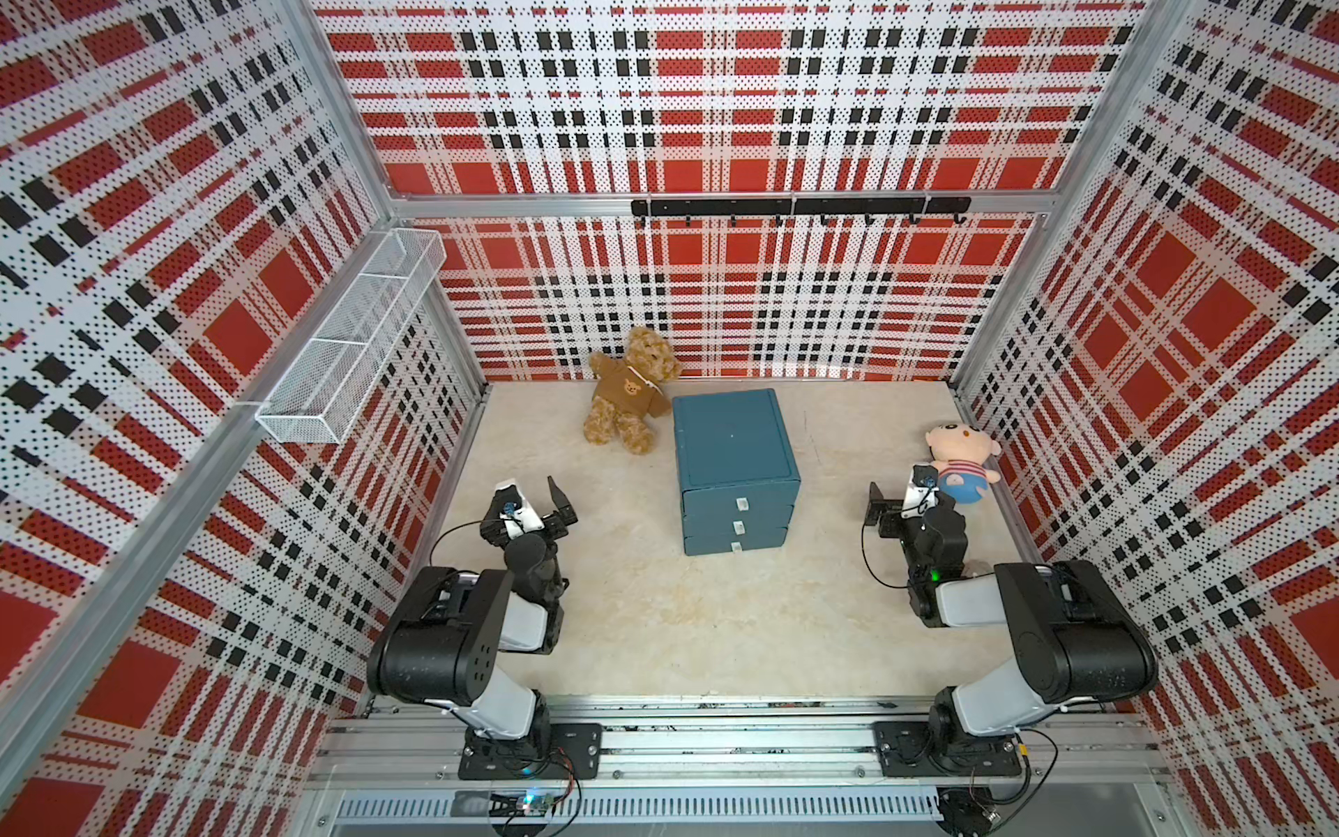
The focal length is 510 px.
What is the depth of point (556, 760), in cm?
73.5
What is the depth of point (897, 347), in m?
1.22
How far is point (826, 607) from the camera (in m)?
0.90
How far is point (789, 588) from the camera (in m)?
0.91
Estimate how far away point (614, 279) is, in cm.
106.9
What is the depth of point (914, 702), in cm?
81.5
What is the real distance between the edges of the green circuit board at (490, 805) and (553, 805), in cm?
11.1
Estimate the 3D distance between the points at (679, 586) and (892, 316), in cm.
76.0
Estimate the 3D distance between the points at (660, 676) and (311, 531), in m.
0.56
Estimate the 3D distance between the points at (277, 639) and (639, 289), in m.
0.84
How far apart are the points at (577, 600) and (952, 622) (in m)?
0.60
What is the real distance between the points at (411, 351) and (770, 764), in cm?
97.5
